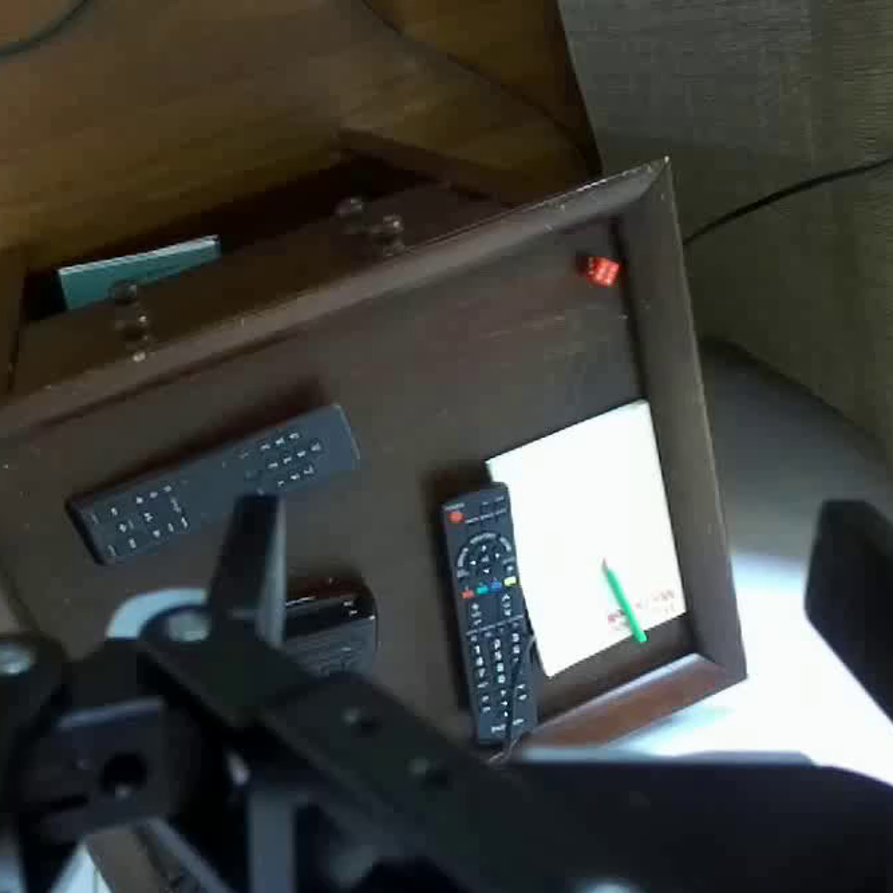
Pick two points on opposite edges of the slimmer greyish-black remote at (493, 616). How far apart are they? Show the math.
Physical size ≈ 5.0 cm
Edge pixels: (458, 622), (525, 612)
Size in the image = √((525 − 458)² + (622 − 612)²) = 68 px
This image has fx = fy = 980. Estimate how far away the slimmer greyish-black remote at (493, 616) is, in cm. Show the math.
Depth = focal length × physical size ÷ size in the image = 980 × 5.0 ÷ 68 = 72.1 cm
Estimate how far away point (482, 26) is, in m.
1.270
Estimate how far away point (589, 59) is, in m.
1.214
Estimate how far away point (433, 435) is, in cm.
66.1
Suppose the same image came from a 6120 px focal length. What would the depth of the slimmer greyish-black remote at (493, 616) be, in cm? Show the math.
Depth = focal length × physical size ÷ size in the image = 6120 × 5.0 ÷ 68 = 450.0 cm
